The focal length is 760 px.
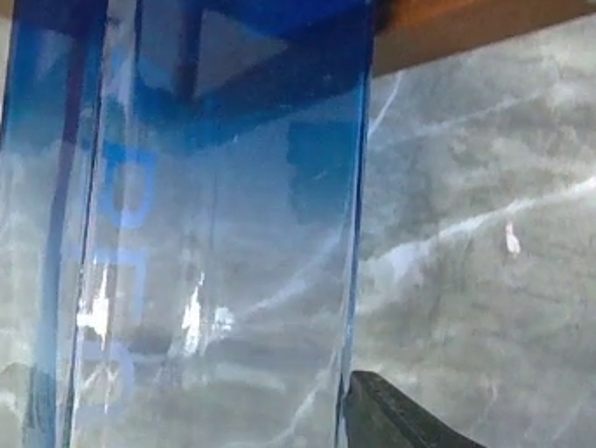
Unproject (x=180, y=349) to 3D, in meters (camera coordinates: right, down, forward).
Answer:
(-0.021, 0.022, 0.134)

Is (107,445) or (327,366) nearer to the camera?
(107,445)

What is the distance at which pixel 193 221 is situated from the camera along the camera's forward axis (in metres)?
0.139

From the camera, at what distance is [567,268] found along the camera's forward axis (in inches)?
8.72

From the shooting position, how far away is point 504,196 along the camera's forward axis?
0.742 feet

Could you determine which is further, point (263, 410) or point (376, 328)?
point (376, 328)

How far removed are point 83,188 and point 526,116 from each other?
0.469 ft

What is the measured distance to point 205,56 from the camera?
144 mm

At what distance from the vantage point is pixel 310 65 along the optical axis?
0.156 meters

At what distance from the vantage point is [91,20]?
0.139 metres

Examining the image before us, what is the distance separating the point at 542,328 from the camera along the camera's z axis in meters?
0.219

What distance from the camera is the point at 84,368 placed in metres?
0.125

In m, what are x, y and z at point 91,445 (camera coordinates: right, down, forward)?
(-0.035, 0.038, 0.124)

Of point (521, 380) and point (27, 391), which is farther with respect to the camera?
point (521, 380)

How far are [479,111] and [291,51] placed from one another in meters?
0.094

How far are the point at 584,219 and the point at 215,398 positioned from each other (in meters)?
0.132

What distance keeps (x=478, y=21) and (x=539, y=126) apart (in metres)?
0.076

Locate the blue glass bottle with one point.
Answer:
[175, 310]
